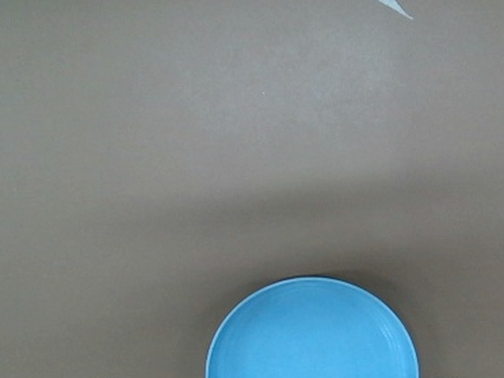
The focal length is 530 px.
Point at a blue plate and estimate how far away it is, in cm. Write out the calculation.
Location: (312, 367)
Edges: (206, 377), (417, 377)
Apparent size = 417 - 206 = 211 px
Physical size ~ 19.9 cm
Depth = focal length * physical size / apparent size = 530 * 19.9 / 211 = 50.0 cm
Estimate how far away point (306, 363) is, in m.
0.508
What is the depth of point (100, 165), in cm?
49.1
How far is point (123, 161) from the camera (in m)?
0.490
